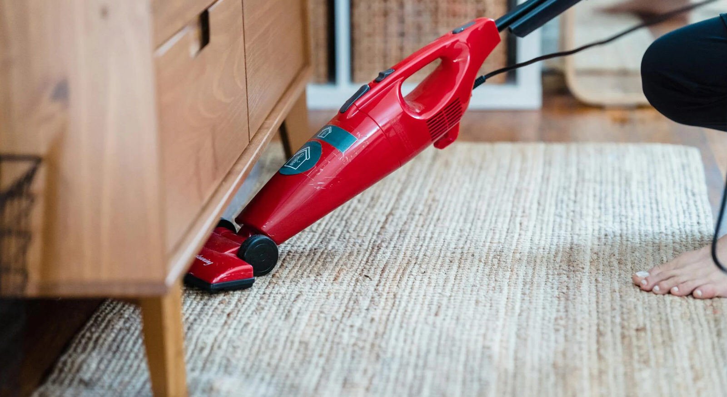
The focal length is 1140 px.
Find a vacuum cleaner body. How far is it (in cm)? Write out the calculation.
Location: (351, 155)
Endpoints: (194, 284), (497, 29)
Apparent size = sqrt((497 - 194)^2 + (284 - 29)^2) = 396 px
True size: about 53.7 cm
Distance from the camera = focal length * true size / apparent size = 1140 * 53.7 / 396 = 154.6 cm
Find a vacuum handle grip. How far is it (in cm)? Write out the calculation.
Location: (443, 75)
Endpoints: (364, 101), (494, 26)
Apparent size = sqrt((494 - 364)^2 + (101 - 26)^2) = 150 px
True size: about 20.5 cm
Distance from the camera = focal length * true size / apparent size = 1140 * 20.5 / 150 = 155.8 cm
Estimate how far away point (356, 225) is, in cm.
173.9
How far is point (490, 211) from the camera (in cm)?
177.5
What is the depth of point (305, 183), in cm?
152.1
